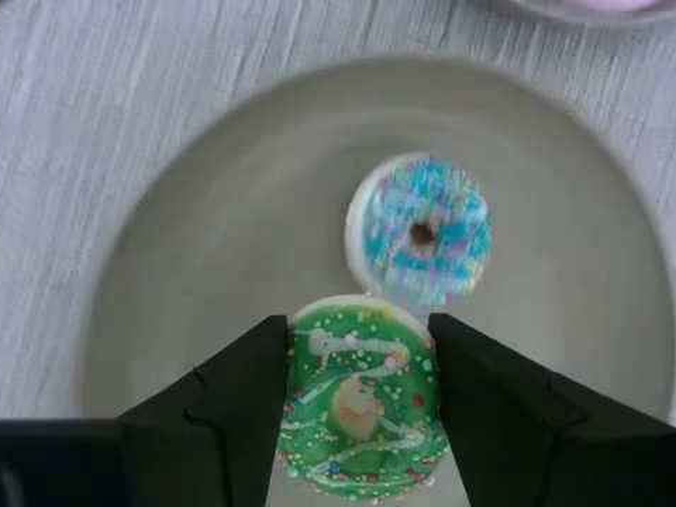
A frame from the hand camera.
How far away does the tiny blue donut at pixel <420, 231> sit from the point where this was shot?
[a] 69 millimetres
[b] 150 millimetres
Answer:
b
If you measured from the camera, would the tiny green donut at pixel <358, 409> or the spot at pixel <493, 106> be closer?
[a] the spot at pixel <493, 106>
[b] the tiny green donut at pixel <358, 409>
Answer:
b
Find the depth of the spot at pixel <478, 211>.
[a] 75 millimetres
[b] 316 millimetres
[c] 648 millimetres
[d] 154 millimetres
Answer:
d
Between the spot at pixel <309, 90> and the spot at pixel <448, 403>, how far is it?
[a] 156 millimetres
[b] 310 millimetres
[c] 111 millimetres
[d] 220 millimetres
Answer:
c
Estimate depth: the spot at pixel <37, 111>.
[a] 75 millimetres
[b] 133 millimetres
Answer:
b
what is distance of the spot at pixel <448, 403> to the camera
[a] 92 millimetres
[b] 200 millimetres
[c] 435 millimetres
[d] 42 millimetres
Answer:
a
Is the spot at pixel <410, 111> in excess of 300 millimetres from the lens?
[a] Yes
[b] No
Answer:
b
